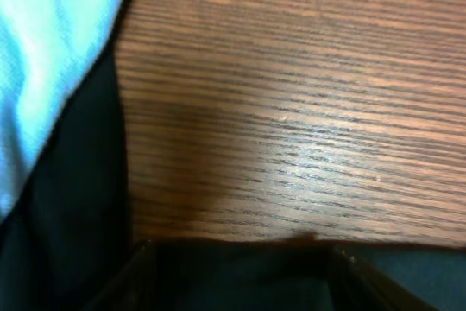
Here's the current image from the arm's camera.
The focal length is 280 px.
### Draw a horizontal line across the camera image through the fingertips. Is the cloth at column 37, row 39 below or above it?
In the camera image, the cloth at column 37, row 39 is above the fingertips.

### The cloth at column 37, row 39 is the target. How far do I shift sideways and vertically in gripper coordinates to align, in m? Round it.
The gripper should go 0.06 m left and 0.07 m up.

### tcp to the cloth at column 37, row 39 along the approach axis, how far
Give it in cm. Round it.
Still 2 cm.

